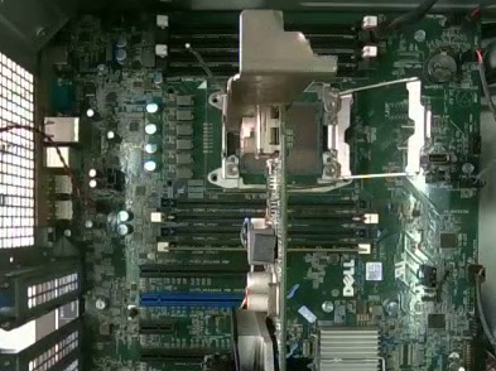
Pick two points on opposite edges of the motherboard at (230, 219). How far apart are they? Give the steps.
Real size ≈ 30.3 cm
Edges: (49, 219), (477, 219)
Size in the image = 477 − 49 = 428 px
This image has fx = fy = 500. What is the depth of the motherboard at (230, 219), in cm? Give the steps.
Distance from the camera = focal length × real size ÷ size in the image = 500 × 30.3 ÷ 428 = 35.4 cm
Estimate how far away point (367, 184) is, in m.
0.355
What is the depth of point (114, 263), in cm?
36.1
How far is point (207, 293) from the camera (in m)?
0.358
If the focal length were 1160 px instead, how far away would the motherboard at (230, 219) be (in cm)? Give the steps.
Distance from the camera = focal length × real size ÷ size in the image = 1160 × 30.3 ÷ 428 = 82.1 cm
